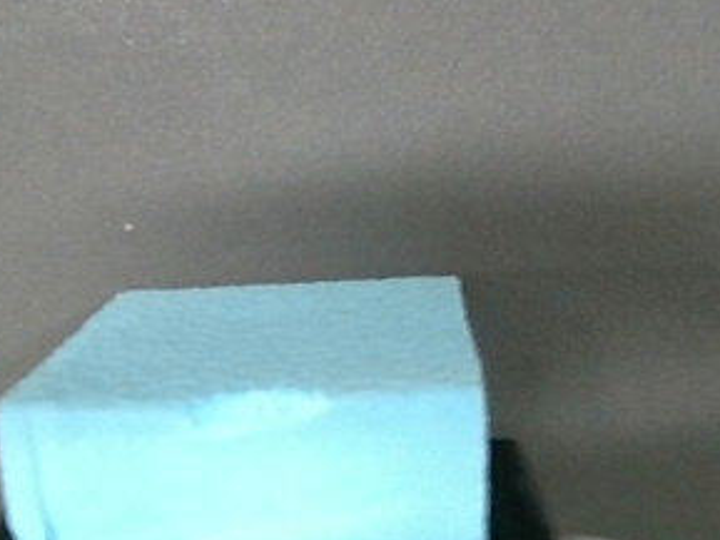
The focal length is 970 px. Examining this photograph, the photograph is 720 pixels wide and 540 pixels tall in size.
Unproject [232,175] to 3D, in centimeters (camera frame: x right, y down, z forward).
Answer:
(-2.2, -1.7, 16.7)

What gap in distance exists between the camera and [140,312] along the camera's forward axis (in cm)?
14.4

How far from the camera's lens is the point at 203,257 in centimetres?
17.0

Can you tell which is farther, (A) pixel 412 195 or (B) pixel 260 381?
(A) pixel 412 195

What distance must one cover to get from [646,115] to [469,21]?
0.03m

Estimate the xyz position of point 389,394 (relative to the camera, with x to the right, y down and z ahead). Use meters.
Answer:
(0.003, 0.014, 0.110)

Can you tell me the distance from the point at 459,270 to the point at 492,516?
1.83 inches

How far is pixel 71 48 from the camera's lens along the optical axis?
0.535 feet

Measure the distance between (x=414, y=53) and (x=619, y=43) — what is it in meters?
0.04

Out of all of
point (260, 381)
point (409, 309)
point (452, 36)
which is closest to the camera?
point (260, 381)

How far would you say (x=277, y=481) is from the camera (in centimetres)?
11.3

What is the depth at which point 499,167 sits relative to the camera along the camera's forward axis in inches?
6.52

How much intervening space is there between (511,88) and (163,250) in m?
0.07

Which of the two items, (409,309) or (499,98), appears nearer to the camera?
(409,309)

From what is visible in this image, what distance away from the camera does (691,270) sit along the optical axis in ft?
0.55

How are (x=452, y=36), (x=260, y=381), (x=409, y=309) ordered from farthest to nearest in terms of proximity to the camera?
(x=452, y=36) > (x=409, y=309) > (x=260, y=381)

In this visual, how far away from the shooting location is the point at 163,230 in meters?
0.17

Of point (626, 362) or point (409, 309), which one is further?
point (626, 362)

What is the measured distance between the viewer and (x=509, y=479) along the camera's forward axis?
5.79 inches

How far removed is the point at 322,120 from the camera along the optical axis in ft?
0.54

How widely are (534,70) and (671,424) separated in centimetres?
6.7

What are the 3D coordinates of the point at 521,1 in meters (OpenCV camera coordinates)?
(0.027, -0.045, 0.160)
